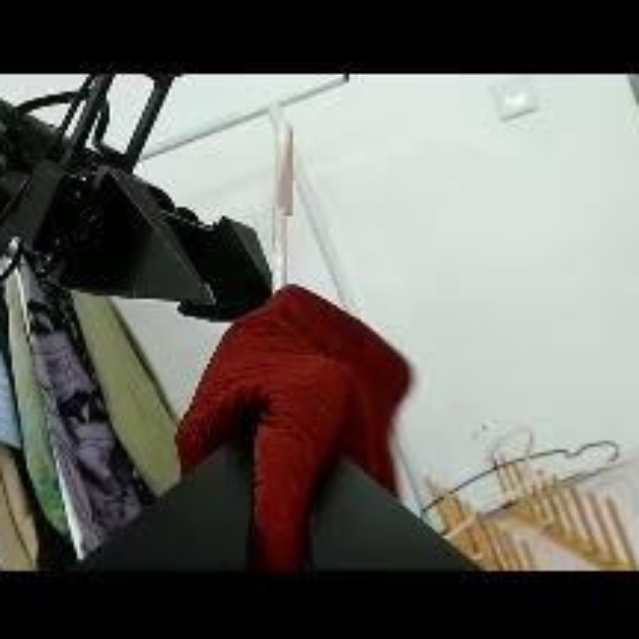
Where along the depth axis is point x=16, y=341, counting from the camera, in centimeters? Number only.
97.5
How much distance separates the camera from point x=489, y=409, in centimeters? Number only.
125.1
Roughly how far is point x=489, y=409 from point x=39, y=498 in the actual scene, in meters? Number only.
0.782
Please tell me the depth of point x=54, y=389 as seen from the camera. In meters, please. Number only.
1.001
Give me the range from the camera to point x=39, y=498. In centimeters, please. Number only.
98.4
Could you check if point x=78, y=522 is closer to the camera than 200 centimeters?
Yes.
